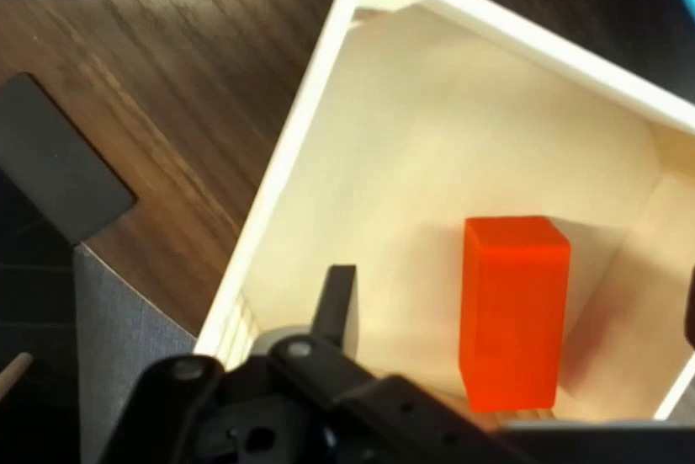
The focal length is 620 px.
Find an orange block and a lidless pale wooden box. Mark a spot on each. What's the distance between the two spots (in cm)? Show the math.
Orange block: at (517, 251), depth ≈ 18.8 cm
Lidless pale wooden box: at (464, 118), depth ≈ 20.3 cm
Offset in the image plane ≈ 4.5 cm
Depth offset = 20.3 − 18.8 = 1.5 cm
Distance = √(offset in the image plane² + depth offset²) = √(4.5² + 1.5²) = 4.7 cm
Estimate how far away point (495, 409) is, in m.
0.202
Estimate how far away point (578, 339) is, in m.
0.225
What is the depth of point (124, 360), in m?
0.914
